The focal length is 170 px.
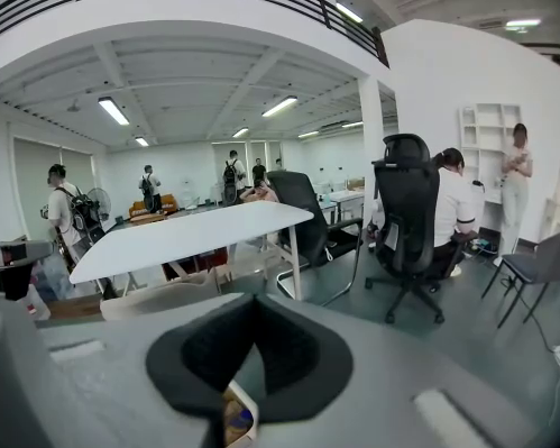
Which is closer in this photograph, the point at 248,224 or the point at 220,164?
the point at 248,224

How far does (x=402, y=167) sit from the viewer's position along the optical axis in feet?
2.571

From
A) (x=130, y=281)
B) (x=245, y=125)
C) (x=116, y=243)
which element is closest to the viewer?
(x=116, y=243)

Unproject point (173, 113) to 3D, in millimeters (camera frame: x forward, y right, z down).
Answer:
(3000, -2425, -2552)

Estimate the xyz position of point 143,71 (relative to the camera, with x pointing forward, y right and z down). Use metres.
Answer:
(1.307, -1.780, -2.047)

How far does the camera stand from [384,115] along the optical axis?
4.343 meters

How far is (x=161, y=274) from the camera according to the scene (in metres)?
2.081

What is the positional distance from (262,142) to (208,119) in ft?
5.802

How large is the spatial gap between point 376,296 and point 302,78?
3.415 meters

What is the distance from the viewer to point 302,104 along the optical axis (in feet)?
12.483

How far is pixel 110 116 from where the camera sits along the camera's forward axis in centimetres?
208.9

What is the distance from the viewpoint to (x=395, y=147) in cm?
79.5

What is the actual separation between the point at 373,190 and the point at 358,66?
6.007 feet

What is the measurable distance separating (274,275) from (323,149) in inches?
185.99

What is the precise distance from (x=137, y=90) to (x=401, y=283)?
163.73 inches

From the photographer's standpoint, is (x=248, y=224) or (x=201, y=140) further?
(x=201, y=140)

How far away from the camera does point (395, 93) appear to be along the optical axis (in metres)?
2.393

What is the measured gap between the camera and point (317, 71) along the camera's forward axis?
224.4 cm

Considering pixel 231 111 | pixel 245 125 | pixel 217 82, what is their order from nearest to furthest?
pixel 217 82 → pixel 231 111 → pixel 245 125

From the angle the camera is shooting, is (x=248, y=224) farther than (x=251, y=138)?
No

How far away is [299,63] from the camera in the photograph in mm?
1984

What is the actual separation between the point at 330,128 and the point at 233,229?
17.046 feet

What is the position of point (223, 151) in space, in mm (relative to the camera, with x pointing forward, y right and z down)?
(5390, -1926, -2551)
